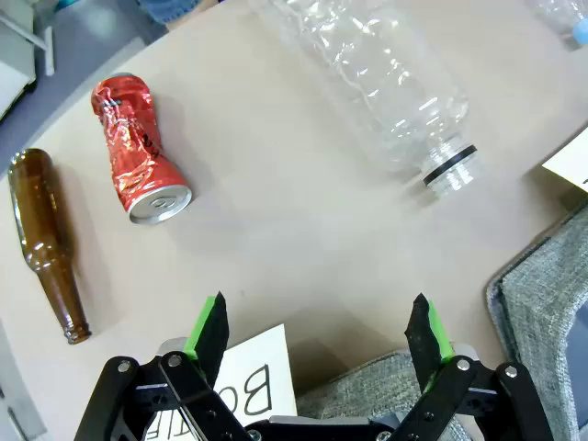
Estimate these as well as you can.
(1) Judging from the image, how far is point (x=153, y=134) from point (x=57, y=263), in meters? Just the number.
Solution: 0.13
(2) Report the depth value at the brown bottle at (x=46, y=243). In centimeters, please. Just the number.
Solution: 23
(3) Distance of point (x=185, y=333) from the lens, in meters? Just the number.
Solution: 0.23
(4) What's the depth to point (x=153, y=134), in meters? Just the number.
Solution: 0.24
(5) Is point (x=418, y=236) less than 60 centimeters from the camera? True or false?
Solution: True
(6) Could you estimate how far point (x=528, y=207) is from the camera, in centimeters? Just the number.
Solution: 23
